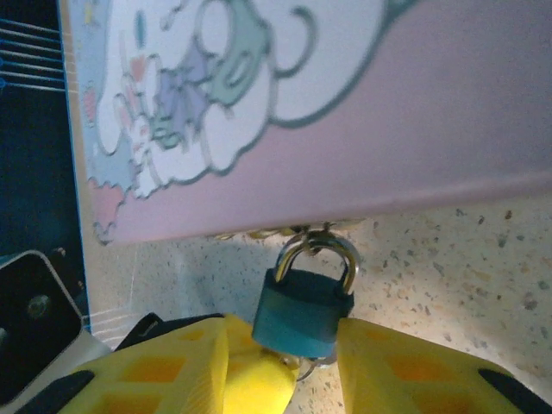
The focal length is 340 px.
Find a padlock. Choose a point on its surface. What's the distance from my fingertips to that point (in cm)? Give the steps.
Where the fingertips would meet: at (282, 335), depth ~ 9.3 cm
Padlock: at (304, 304), depth ~ 9.2 cm
Ahead = object depth - fingertip depth = 9.2 - 9.3 = -0.1 cm
Right of the fingertips ~ 0.6 cm
Down from the fingertips ~ -0.9 cm
Straight-line distance = sqrt(ahead**2 + right**2 + down**2) = sqrt((-0.1)**2 + 0.6**2 + (-0.9)**2) = 1.1 cm
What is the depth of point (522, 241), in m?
0.084
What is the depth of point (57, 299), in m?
0.138
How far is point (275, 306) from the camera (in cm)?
9.6
